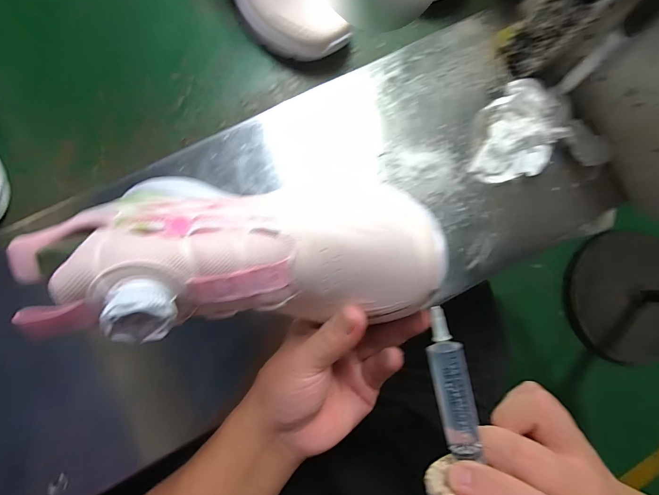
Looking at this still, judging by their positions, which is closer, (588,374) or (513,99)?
(513,99)

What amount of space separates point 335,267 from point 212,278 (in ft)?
0.200

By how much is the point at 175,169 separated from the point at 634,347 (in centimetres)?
130.7

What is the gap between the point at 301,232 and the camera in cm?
17.8

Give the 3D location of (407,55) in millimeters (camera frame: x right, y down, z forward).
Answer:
(77, -190, 347)

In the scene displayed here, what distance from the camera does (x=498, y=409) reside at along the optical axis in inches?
8.13

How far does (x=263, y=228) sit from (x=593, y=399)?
4.059 ft

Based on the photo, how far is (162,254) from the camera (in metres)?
0.154

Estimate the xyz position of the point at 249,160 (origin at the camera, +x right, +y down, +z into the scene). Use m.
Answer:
(-0.074, -0.080, 0.320)

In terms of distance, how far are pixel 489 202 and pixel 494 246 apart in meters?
0.042

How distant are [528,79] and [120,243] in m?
0.375

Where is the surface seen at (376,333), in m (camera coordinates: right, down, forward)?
(0.031, 0.057, 0.229)

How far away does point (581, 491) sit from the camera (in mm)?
175

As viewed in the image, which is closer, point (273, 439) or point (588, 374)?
point (273, 439)

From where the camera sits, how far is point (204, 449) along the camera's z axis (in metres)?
0.241

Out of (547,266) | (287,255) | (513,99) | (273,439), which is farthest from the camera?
(547,266)

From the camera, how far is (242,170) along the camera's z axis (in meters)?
0.317

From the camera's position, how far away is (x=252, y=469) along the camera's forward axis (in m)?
0.227

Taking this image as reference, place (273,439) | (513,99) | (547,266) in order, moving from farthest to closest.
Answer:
(547,266)
(513,99)
(273,439)

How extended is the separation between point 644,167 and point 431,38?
0.229 m

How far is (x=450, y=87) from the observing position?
1.128 feet

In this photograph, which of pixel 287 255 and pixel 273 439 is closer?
pixel 287 255

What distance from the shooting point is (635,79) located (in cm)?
30.1
